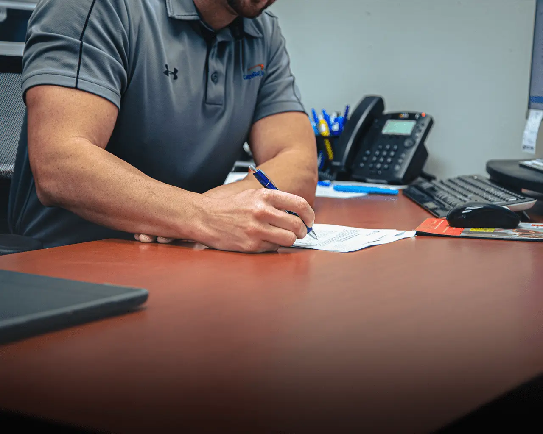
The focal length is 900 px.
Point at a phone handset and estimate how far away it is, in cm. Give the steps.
Location: (356, 131)
Opposite edges: (334, 170), (376, 95)
Size in pixels = √((376 - 334)² + (170 - 95)²) = 86 px
Physical size ≈ 22.5 cm
Distance = focal length · physical size / size in pixels = 900 · 22.5 / 86 = 235.5 cm
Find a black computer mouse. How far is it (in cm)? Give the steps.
Location: (482, 216)
Opposite edges: (447, 215), (519, 218)
Size in pixels = √((519 - 447)² + (218 - 215)²) = 72 px
Physical size ≈ 12.8 cm
Distance = focal length · physical size / size in pixels = 900 · 12.8 / 72 = 160.0 cm
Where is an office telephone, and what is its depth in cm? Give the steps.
Location: (380, 145)
Opposite edges: (331, 162), (429, 130)
Size in pixels = √((429 - 331)² + (162 - 130)²) = 103 px
Physical size ≈ 26.7 cm
Distance = focal length · physical size / size in pixels = 900 · 26.7 / 103 = 233.3 cm
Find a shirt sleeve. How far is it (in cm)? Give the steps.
Location: (278, 81)
Opposite edges: (275, 18), (275, 113)
Size in pixels = 113 - 18 = 95 px
Physical size ≈ 21.0 cm
Distance = focal length · physical size / size in pixels = 900 · 21.0 / 95 = 198.9 cm
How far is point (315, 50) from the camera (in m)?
2.626
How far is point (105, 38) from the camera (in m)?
1.653
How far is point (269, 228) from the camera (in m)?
1.431
